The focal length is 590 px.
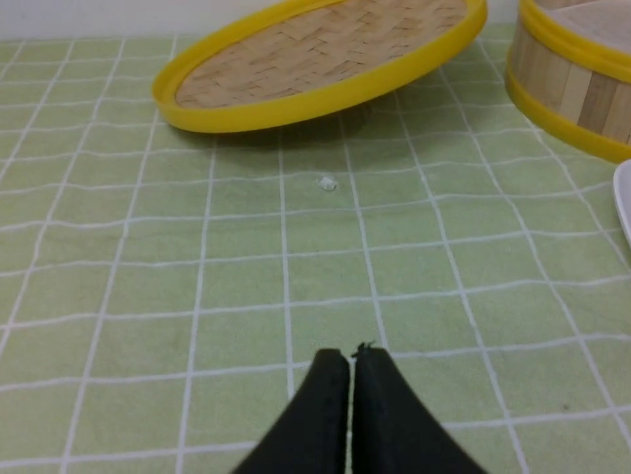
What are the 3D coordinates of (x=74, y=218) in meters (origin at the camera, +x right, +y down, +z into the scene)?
(-0.149, -0.011, 0.376)

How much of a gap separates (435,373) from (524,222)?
0.130 metres

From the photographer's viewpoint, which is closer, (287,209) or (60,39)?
(287,209)

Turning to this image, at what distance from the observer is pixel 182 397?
0.276m

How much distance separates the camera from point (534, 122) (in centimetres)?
44.8

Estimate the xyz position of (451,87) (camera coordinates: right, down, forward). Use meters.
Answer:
(0.114, -0.125, 0.495)

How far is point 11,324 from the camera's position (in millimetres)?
312

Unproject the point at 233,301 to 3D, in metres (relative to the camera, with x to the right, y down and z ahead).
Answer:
(-0.044, 0.035, 0.320)

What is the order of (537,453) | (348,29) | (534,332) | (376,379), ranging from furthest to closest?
(348,29) → (534,332) → (537,453) → (376,379)

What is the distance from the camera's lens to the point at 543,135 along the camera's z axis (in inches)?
17.15

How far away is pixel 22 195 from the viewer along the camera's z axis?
0.395 metres

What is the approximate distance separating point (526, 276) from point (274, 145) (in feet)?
0.669

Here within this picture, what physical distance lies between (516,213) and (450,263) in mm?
64

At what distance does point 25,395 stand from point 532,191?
0.312 m

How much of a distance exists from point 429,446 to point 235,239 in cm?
28.7

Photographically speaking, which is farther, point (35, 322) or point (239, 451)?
point (35, 322)

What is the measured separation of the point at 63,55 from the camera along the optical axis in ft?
1.826

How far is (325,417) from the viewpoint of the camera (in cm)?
8.7

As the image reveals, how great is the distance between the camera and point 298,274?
334 millimetres

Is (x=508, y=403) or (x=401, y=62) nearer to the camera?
(x=508, y=403)

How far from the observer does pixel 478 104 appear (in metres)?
0.474

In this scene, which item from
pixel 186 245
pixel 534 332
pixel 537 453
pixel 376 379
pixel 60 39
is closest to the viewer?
pixel 376 379
